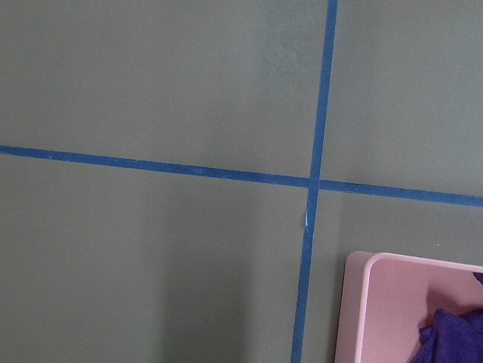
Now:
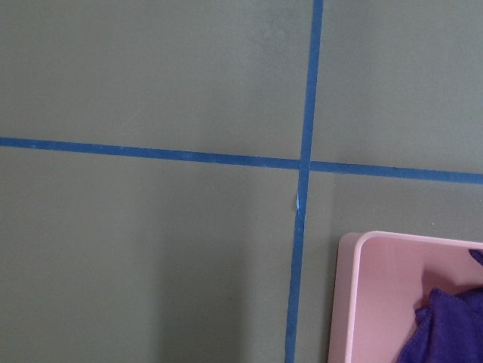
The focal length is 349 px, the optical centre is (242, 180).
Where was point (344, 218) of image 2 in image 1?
[351, 236]
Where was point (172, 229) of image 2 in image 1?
[182, 242]
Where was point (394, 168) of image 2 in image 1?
[401, 189]
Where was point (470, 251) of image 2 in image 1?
[475, 274]
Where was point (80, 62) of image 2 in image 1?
[98, 77]
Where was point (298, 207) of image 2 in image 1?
[306, 224]
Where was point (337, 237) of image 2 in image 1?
[344, 255]
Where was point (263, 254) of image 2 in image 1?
[270, 269]
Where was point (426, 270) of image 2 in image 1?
[431, 291]
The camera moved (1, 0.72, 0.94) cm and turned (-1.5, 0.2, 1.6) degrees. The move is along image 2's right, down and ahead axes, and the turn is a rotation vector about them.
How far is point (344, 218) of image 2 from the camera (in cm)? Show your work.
In image 1: (351, 236)
Lens distortion: small
Corrected for the turn = (351, 236) rotated by (1.5, -0.2, -1.6) degrees = (351, 224)
Shift in x = 351 - 344 = 7 px, too small to triangulate
Depth by eye: about 34.5 cm
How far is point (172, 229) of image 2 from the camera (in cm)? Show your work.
In image 1: (182, 242)
Lens distortion: small
Corrected for the turn = (182, 242) rotated by (1.5, -0.2, -1.6) degrees = (183, 234)
Shift in x = 183 - 172 = 11 px
Pixels from centre = 183 - 242 = -59 px
Depth = (focal length * move right - pixels from centre * move ahead) / shift = (349 * 1 - (-59) * 0.94) / 11 = (349 - (-55.46)) / 11 = 404.46 / 11 = 36.8 cm
